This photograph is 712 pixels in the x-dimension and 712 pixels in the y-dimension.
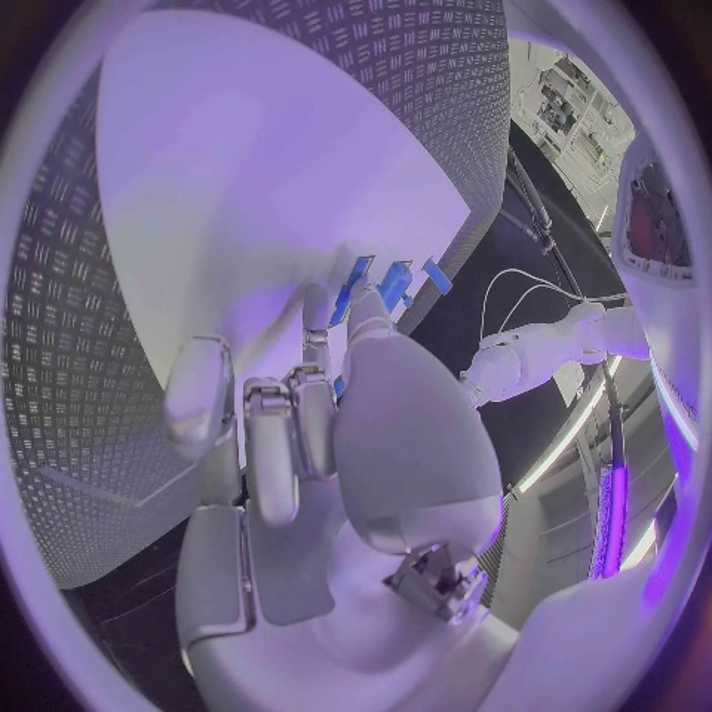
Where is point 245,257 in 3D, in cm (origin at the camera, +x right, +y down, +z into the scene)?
(-4.4, -3.3, 7.5)

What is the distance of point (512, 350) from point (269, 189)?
435mm

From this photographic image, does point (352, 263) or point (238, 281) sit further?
point (352, 263)

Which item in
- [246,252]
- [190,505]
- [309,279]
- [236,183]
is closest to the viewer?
[236,183]

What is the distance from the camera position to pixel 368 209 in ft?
0.354

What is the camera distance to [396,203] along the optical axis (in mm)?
122

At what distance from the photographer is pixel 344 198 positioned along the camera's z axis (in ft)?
0.296

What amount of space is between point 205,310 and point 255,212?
0.041 m

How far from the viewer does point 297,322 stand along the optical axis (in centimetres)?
13.9

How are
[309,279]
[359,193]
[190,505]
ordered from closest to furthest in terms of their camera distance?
[359,193] → [309,279] → [190,505]

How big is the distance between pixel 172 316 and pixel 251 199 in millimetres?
50

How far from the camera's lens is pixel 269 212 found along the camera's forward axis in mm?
69

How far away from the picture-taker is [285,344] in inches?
5.72

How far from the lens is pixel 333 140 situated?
6.3cm

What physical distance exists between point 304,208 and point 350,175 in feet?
0.089

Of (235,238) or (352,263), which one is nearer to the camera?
(235,238)

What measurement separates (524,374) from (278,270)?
44.4cm

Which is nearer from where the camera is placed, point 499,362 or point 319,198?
point 319,198

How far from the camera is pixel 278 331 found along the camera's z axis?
0.419ft

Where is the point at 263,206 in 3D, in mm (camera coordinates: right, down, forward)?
(-33, -46, 65)

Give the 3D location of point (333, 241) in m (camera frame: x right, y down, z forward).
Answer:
(-0.009, -0.052, 0.107)

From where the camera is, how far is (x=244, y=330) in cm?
10.3

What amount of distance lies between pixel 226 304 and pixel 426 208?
6.70 inches
